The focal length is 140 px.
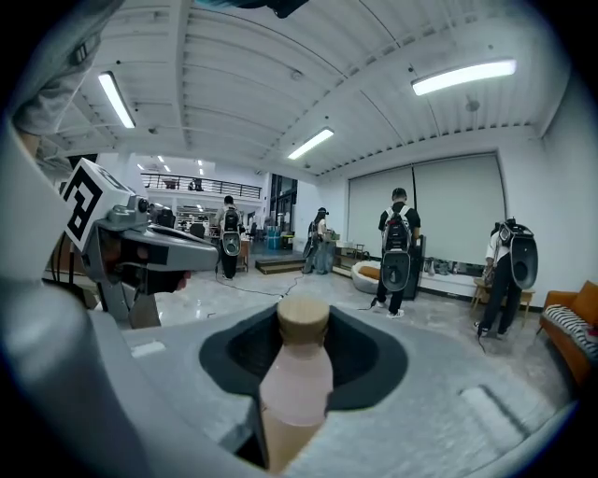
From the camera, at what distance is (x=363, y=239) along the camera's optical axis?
377.4cm

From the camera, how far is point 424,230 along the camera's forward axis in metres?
2.436

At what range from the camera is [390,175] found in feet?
10.209

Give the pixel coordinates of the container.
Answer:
(297, 377)

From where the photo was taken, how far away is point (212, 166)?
7704mm

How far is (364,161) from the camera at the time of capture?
3.399 meters

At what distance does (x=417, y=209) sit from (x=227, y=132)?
14.654 ft

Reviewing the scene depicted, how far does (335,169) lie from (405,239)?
365.5 centimetres

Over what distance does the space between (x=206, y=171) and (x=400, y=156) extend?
1010.1 centimetres

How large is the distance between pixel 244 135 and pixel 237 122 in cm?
45.7

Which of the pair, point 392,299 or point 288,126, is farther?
point 288,126

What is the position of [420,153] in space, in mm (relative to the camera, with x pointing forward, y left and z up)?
(2235, -2581, 1779)

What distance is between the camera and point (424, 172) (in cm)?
238.0

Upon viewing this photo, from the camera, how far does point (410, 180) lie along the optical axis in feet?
8.780

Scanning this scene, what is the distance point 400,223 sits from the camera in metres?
1.384

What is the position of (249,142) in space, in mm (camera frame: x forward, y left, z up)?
(2893, 1257, 2239)

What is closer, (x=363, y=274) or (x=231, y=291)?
(x=231, y=291)

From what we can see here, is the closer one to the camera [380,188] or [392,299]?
[392,299]
